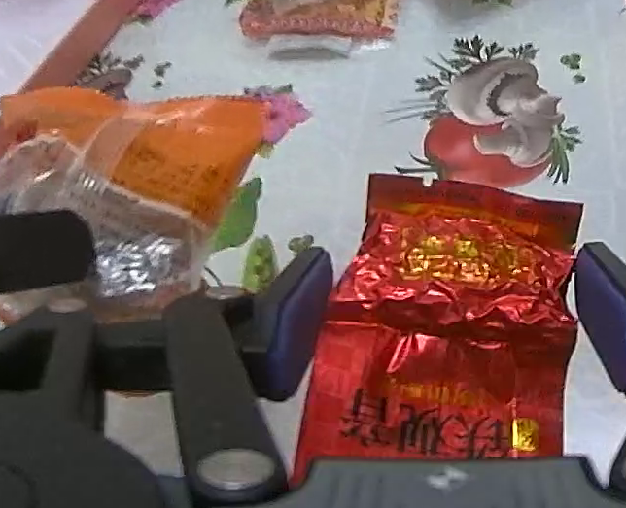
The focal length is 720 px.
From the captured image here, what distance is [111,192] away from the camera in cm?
19.7

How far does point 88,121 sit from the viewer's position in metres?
0.205

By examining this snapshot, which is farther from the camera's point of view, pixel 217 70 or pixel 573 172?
pixel 217 70

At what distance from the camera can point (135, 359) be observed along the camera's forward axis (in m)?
0.094

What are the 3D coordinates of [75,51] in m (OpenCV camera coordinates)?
(-0.166, -0.129, 0.461)

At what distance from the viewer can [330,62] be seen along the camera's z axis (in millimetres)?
418

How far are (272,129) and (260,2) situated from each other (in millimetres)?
133

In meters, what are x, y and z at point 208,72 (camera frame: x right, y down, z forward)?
(-0.067, -0.111, 0.441)

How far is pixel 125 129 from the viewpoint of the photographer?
0.205 m

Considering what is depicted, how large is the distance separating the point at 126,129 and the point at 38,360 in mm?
128

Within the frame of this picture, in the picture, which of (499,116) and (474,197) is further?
(499,116)

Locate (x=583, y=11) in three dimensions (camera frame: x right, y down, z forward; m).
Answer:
(0.162, -0.144, 0.394)

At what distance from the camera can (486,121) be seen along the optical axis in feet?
1.172

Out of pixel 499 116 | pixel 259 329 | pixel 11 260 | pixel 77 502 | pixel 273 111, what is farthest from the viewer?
pixel 273 111

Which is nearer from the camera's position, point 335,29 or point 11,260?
point 11,260

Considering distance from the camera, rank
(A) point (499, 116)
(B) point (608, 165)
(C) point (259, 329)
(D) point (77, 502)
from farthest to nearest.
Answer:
(A) point (499, 116), (B) point (608, 165), (C) point (259, 329), (D) point (77, 502)

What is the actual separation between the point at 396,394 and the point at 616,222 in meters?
0.203

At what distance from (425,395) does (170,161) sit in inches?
4.32

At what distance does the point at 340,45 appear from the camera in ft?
1.375

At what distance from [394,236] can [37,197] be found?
10.1 cm

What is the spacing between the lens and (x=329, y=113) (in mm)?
390

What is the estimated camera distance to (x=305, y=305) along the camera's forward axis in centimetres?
12.1

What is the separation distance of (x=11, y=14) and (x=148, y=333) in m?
0.557
